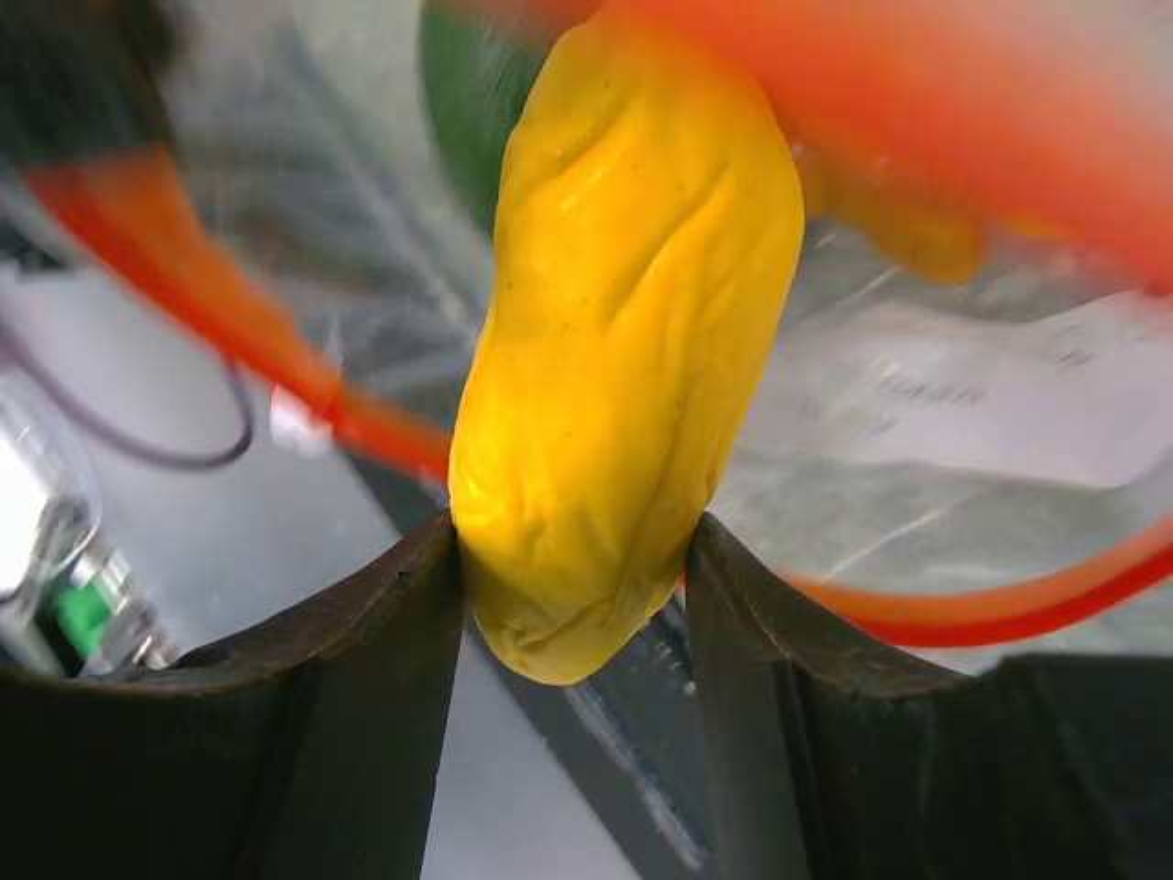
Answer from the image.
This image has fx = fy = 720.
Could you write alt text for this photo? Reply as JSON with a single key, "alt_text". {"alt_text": "Close-up of dark gripper fingers pinching a wrinkled, elongated yellow object, with blurry orange shapes and clear plastic behind it."}
In this image, is the object at (622, 349) narrower than 20 mm? no
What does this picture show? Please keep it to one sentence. Two dark gripper fingers hold a soft-looking, wrinkled yellow object in front of a blurry background with orange bands, crinkled clear plastic and a pale label.
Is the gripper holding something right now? Yes, it is.
